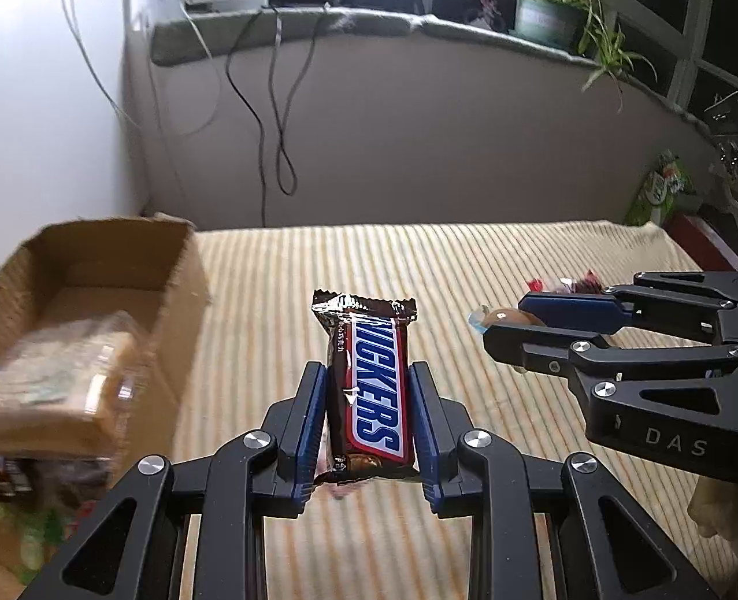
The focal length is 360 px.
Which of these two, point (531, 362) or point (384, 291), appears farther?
point (384, 291)

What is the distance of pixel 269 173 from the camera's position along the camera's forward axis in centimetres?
59.0

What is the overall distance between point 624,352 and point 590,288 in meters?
0.175

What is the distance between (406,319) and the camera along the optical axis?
13.6 centimetres

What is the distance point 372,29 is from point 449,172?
1.011ft

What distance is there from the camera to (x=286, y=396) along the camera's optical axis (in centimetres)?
20.4

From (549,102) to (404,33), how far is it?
32.1cm

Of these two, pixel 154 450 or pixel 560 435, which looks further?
pixel 560 435

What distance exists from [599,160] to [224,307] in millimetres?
841

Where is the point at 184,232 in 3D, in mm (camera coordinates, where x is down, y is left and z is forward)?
(-43, 123, 211)

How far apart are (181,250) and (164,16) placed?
509mm

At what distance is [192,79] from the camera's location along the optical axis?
44.0 cm

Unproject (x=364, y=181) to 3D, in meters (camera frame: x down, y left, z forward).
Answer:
(-0.216, 0.007, 0.626)

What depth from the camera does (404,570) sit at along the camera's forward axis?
138 millimetres

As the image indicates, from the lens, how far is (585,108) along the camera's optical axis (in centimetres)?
56.8

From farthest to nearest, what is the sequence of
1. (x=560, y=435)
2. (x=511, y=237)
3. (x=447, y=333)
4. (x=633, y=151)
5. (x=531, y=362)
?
(x=633, y=151) > (x=511, y=237) > (x=447, y=333) > (x=560, y=435) > (x=531, y=362)

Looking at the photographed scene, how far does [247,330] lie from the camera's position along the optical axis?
0.233 metres

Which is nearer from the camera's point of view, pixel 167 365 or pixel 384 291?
pixel 167 365

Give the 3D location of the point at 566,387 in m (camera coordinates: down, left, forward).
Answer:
(0.065, -0.142, 0.224)

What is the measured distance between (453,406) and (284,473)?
5.1 centimetres

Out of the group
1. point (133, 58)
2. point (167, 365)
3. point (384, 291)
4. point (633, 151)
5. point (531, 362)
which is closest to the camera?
point (531, 362)

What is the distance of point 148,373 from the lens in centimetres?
13.6

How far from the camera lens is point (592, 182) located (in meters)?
0.710
